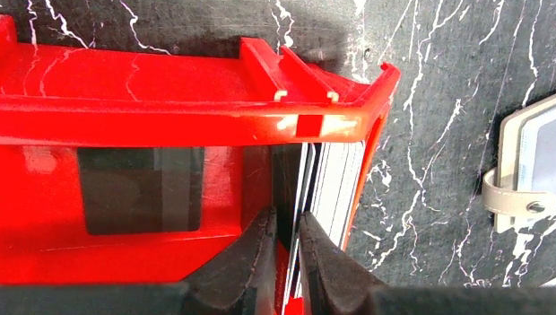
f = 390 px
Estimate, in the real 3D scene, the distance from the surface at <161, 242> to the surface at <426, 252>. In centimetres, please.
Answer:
The distance is about 18.7cm.
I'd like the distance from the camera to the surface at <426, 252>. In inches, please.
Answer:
Roughly 10.9in.
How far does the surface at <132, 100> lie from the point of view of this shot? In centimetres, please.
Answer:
Roughly 9.0cm.
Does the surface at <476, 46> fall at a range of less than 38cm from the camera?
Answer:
yep
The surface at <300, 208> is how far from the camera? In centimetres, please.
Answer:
It's roughly 13.6cm from the lens.
